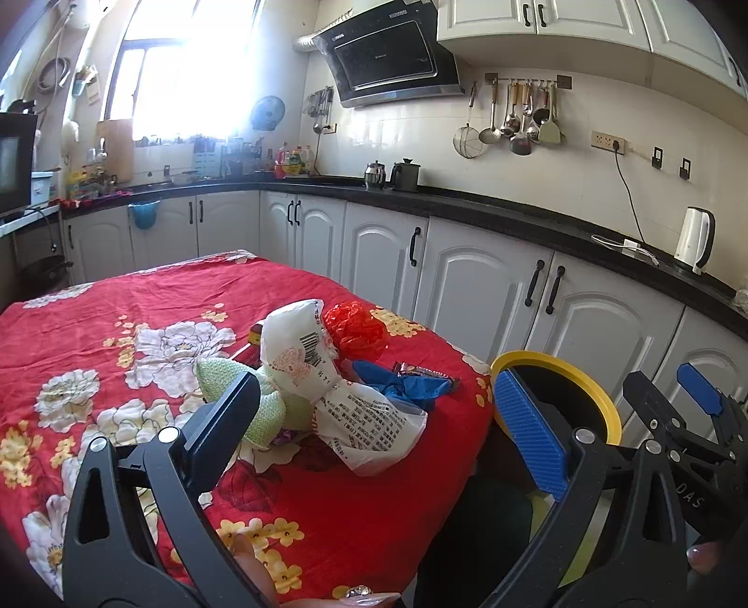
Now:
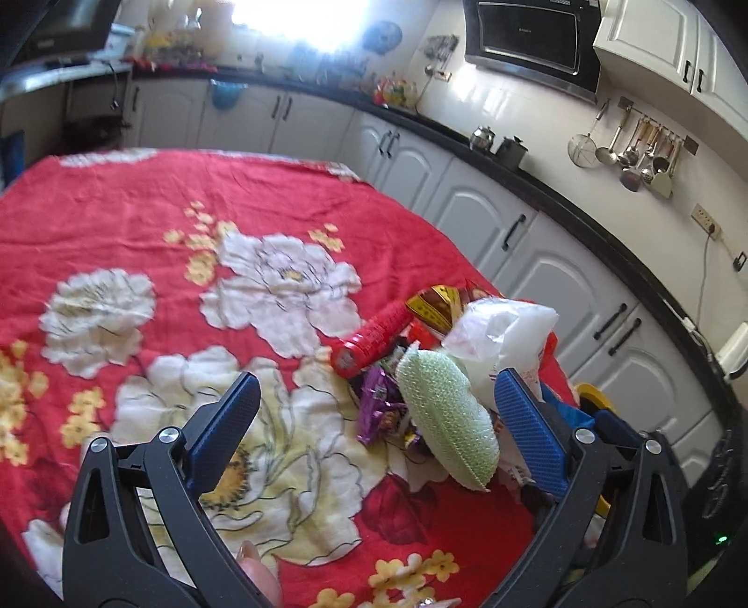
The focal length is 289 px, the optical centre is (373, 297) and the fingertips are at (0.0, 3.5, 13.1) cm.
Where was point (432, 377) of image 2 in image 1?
[210, 375]
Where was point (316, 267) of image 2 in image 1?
[202, 337]
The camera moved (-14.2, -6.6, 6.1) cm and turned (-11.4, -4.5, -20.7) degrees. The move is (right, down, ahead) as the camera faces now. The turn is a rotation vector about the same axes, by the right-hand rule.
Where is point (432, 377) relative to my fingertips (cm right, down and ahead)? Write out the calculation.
In image 1: (210, 375)
Lens distortion: too large to triangulate
Estimated depth ≈ 13.2 cm
Right of the camera ≈ 2.8 cm
Down from the camera ≈ 3.8 cm
Offset = (right, down, depth) - fingertips = (2.8, 3.8, 13.2) - (0.0, 3.5, 13.1) = (2.8, 0.3, 0.1) cm
Between the fingers? maybe
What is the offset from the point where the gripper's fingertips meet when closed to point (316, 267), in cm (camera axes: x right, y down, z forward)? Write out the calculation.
In image 1: (202, 337)
Lens distortion: too large to triangulate
Estimated depth ≈ 30.3 cm
Right of the camera ≈ -6.2 cm
Down from the camera ≈ -3.2 cm
Offset = (right, down, depth) - fingertips = (-6.2, -3.2, 30.3) - (0.0, 3.5, 13.1) = (-6.2, -6.7, 17.2) cm
Between the fingers? no
